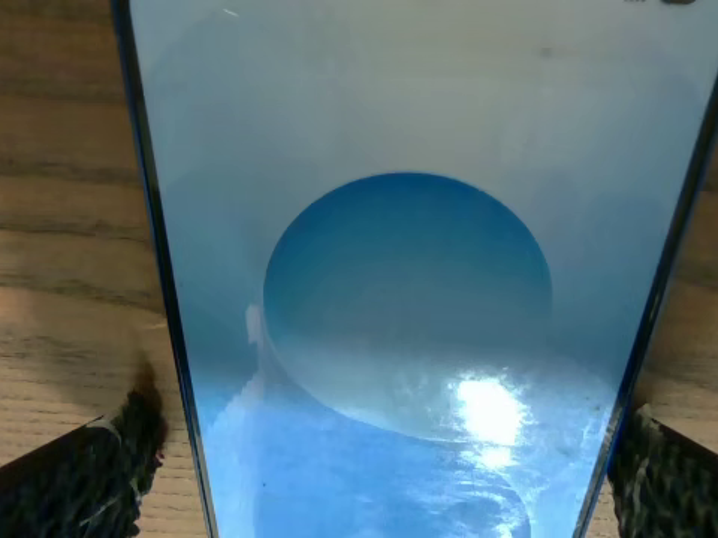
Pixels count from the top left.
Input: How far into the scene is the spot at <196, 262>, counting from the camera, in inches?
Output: Approx. 2.9 in.
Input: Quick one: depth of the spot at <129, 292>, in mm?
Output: Approx. 86 mm.
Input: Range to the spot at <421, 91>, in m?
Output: Approx. 0.062 m.
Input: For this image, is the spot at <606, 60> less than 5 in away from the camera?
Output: Yes.
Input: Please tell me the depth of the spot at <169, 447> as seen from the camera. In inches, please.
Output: Approx. 4.0 in.
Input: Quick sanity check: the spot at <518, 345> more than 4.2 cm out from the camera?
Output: Yes.
